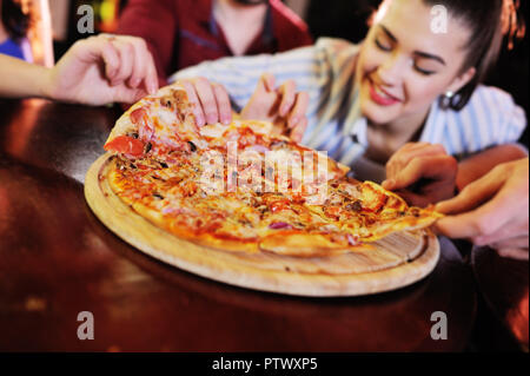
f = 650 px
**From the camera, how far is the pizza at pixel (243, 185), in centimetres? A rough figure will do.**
approx. 71 cm

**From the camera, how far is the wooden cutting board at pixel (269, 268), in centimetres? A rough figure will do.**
approx. 56 cm

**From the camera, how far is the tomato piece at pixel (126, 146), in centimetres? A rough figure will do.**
approx. 68 cm

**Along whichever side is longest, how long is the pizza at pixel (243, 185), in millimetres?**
approx. 356 mm

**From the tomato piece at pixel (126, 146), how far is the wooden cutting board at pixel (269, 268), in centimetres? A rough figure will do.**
approx. 23 cm

